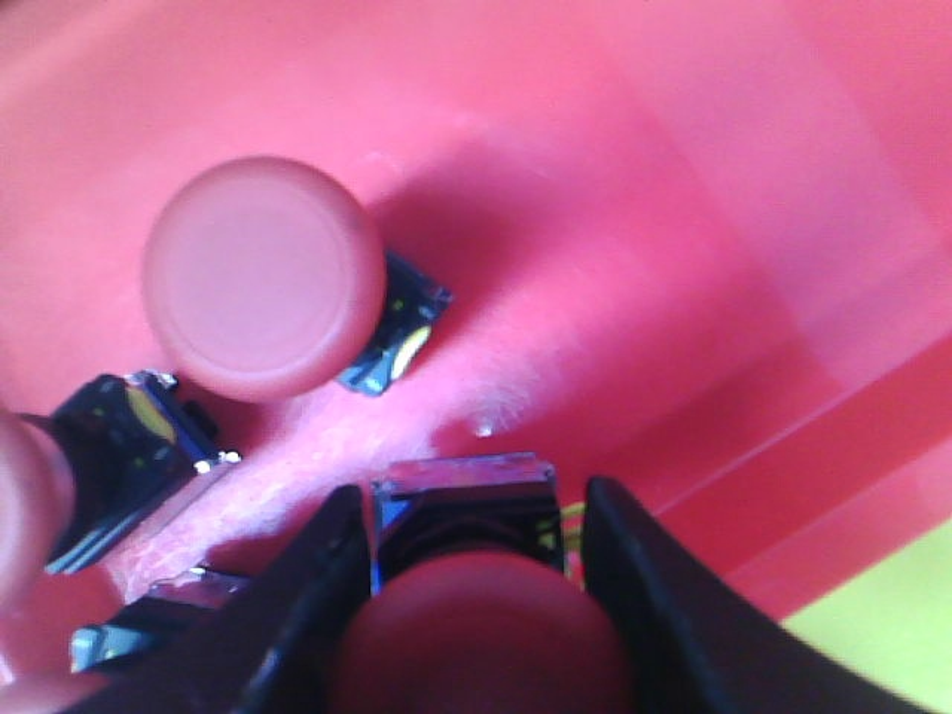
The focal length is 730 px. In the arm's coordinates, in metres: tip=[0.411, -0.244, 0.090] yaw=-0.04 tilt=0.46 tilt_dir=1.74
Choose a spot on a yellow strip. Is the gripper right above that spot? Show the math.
Yellow strip: at (884, 624)
Where the gripper would land: (490, 540)
Offset right in the image ≈ 0.087 m
Offset up in the image ≈ -0.034 m
Image right, in the arm's axes = (cos(yaw), sin(yaw)) = (cos(-0.04), sin(-0.04)) = (0.999, -0.040)
Image up, in the arm's axes = (-sin(yaw), cos(yaw)) = (0.040, 0.999)
Move = offset right · image right + offset up · image up = 0.087 · (0.999, -0.040) + (-0.034) · (0.040, 0.999) = (0.086, -0.037) m
Target = tip + move = (0.411, -0.244) + (0.086, -0.037) = (0.497, -0.281) m
Distance to move = √(0.086² + (-0.037)²) = 0.094 m
Lined up (within 0.02 m)? 0.094 ≥ 0.02, so no
